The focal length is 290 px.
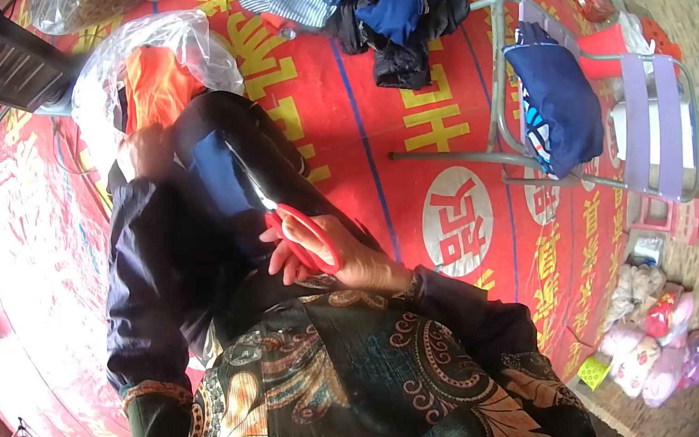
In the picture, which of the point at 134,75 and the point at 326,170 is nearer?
the point at 134,75

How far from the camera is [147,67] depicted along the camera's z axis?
506mm

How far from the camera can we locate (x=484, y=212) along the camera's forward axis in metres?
1.001

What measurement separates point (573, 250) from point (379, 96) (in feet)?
4.862

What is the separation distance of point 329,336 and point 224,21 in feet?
2.935

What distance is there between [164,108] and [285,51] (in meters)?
0.404

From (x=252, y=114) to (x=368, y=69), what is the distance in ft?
1.821

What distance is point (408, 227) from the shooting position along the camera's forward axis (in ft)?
3.024

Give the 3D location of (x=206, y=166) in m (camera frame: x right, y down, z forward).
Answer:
(-0.165, -0.059, 0.295)

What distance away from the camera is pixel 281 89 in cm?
75.1

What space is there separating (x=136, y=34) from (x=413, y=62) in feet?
2.535

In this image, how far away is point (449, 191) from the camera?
3.094ft

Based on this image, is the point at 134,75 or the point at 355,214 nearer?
the point at 134,75

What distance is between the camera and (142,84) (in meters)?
0.508

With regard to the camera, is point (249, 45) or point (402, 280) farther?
point (249, 45)

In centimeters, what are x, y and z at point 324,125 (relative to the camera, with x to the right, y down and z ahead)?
(-7.2, -26.9, 79.1)

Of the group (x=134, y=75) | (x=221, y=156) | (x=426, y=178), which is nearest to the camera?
(x=221, y=156)

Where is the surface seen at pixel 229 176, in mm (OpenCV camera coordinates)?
(-134, -45, 294)

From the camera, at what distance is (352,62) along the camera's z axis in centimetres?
78.2

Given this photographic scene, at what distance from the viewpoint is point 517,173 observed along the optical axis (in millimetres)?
1010

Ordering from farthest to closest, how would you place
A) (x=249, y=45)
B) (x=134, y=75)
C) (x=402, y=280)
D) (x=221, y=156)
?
(x=249, y=45) → (x=134, y=75) → (x=402, y=280) → (x=221, y=156)

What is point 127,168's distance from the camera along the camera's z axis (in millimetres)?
287

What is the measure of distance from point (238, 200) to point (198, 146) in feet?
0.274
